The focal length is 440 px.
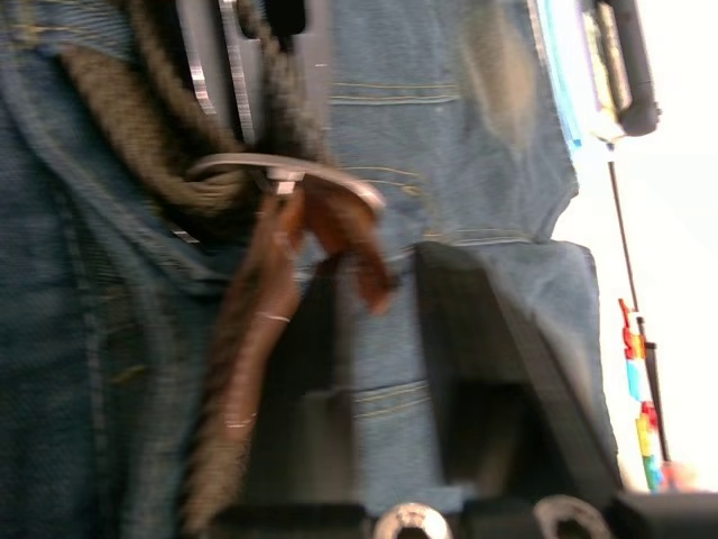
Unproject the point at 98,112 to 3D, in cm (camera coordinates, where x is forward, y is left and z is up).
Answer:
(11.0, 6.5, 3.8)

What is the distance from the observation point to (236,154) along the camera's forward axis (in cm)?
10.4

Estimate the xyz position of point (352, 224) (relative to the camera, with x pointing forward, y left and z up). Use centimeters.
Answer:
(10.5, 0.1, 0.9)

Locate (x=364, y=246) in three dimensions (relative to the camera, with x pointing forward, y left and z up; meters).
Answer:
(0.106, -0.002, 0.004)

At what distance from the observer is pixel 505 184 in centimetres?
30.3

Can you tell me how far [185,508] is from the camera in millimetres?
104

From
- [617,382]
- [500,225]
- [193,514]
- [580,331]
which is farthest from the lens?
[617,382]

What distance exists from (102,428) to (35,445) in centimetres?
1.3

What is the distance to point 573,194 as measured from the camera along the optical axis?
444 millimetres

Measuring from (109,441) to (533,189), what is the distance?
337mm

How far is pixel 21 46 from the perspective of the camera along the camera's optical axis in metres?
0.109

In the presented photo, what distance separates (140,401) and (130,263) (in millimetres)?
35

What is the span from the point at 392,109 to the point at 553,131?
260 mm

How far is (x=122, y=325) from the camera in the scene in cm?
11.1

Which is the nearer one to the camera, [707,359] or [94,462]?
[94,462]

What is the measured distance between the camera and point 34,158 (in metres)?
0.107

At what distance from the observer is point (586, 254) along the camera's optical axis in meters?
0.424

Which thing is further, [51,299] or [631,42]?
[631,42]

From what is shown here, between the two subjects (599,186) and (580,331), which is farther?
(599,186)

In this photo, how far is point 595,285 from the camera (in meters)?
0.435

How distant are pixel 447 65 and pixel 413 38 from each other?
3.6 centimetres

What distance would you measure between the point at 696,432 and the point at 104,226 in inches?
28.26

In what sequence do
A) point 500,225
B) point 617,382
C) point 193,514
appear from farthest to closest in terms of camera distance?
point 617,382, point 500,225, point 193,514
